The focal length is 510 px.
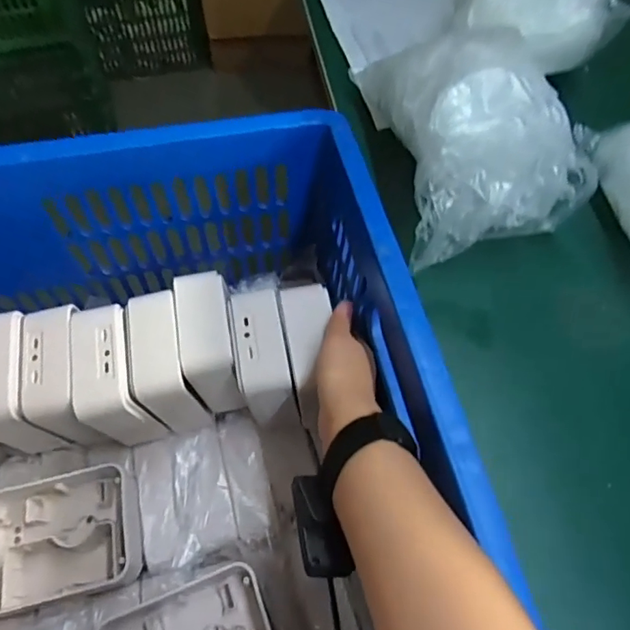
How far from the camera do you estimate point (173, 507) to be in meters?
0.477

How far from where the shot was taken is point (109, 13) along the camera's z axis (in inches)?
59.96

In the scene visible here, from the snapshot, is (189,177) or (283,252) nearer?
(189,177)

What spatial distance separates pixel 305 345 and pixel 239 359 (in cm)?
5.5

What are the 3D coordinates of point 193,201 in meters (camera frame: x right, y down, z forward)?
(-0.115, -0.106, 0.482)

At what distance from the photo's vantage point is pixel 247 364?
1.366 ft

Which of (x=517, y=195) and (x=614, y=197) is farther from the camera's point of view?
(x=614, y=197)

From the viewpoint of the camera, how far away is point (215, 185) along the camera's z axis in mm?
471

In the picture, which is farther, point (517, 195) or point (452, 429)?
point (517, 195)

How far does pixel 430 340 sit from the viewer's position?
0.332 m

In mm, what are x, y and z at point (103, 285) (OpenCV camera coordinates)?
(-226, -31, 547)

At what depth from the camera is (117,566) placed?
0.419 metres

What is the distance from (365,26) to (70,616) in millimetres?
695

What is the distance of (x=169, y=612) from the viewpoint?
1.400 ft

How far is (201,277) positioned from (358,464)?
0.767 ft

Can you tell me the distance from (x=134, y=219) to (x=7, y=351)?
159mm

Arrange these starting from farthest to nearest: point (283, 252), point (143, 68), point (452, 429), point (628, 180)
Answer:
point (143, 68) → point (283, 252) → point (628, 180) → point (452, 429)

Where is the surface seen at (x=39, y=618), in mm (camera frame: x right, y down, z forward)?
(-231, 255, 430)

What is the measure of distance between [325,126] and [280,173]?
6.3 cm

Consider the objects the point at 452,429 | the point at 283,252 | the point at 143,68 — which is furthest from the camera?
the point at 143,68

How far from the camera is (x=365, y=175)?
16.01 inches

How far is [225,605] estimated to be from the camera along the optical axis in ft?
1.402

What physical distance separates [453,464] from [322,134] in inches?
11.49
